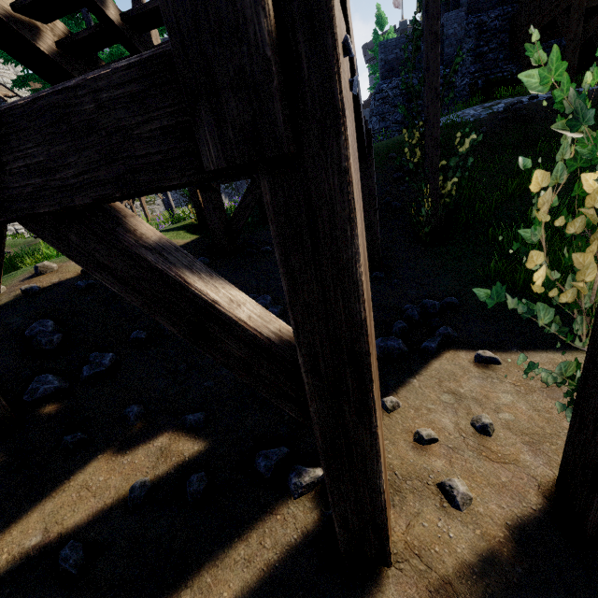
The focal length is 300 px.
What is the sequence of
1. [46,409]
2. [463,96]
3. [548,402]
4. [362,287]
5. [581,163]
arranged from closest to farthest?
[362,287] → [581,163] → [548,402] → [46,409] → [463,96]

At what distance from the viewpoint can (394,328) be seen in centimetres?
384

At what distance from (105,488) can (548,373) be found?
314cm

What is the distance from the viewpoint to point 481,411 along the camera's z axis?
2.60 m

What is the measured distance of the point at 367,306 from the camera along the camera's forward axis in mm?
1156

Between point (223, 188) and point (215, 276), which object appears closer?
point (215, 276)

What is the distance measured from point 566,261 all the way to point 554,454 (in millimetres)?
1525

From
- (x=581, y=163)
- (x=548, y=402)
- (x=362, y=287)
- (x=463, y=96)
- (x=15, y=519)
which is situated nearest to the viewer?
(x=362, y=287)

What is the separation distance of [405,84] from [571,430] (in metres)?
6.74

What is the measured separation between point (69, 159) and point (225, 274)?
4775 mm

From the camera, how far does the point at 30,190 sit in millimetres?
1221

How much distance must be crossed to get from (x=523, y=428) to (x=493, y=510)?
82 cm

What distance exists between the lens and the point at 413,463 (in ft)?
7.32

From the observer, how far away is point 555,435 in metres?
2.30

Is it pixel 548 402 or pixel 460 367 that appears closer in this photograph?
pixel 548 402

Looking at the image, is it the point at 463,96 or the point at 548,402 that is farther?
the point at 463,96

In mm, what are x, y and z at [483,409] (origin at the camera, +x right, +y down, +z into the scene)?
(1615, 969, 2617)

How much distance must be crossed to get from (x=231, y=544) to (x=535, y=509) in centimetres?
191

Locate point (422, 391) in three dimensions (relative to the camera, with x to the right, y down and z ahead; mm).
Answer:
(1198, 899, 2893)

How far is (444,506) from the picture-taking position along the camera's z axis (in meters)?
1.94

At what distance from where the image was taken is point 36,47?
300 cm

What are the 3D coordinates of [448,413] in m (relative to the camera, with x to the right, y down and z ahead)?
(1.31, 1.00, 2.62)

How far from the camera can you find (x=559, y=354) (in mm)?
3092
